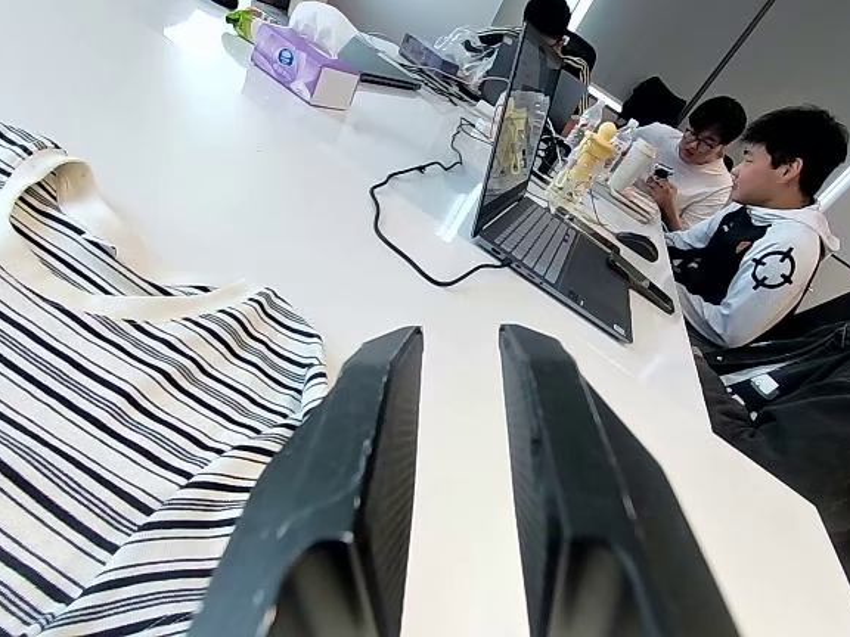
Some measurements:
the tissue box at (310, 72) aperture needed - 2.7 inches
